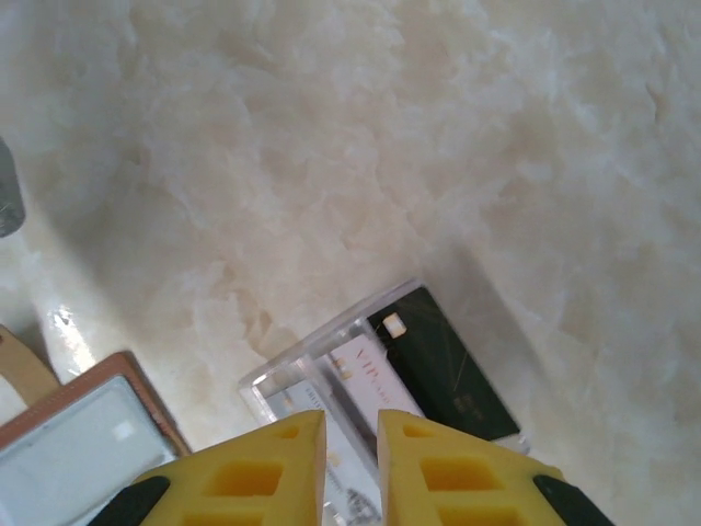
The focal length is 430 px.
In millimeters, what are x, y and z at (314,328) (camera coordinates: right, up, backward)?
(-22, -38, -269)

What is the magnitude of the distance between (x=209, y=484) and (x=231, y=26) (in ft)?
0.977

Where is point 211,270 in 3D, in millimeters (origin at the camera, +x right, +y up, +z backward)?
(-86, -2, -268)

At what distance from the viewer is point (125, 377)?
25.3 cm

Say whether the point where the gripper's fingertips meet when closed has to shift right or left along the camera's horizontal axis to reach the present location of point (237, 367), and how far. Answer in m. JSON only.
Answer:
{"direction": "left", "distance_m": 0.070}

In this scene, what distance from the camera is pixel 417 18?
0.955 ft

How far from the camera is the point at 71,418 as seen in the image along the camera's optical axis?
0.246 m

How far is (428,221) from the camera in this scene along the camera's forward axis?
28.0 centimetres

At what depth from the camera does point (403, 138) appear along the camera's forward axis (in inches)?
11.16

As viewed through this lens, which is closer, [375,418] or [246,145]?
[375,418]

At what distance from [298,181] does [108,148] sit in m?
0.122

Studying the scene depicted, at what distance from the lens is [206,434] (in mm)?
258

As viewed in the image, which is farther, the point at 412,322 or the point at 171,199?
the point at 171,199

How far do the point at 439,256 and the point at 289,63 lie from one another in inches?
6.36

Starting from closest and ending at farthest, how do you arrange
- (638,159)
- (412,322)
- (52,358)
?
1. (412,322)
2. (52,358)
3. (638,159)

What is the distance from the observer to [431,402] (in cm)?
22.3

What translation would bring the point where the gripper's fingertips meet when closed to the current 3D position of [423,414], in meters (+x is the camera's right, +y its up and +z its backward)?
(0.035, -0.037, -0.119)

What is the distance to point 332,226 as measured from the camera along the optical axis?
0.903 ft

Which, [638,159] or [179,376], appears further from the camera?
[638,159]

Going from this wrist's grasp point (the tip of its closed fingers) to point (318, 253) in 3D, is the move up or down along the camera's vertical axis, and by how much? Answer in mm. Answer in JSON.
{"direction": "up", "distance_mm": 44}

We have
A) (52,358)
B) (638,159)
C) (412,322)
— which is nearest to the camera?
(412,322)

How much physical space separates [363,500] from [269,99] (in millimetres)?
247

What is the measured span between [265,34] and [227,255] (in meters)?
0.150

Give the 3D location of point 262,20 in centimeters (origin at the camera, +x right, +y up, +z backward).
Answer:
(-5.9, 16.5, -28.5)

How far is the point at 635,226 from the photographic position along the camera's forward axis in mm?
288

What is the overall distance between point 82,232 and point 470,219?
0.245m

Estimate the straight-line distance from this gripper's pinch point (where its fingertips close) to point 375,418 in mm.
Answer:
138
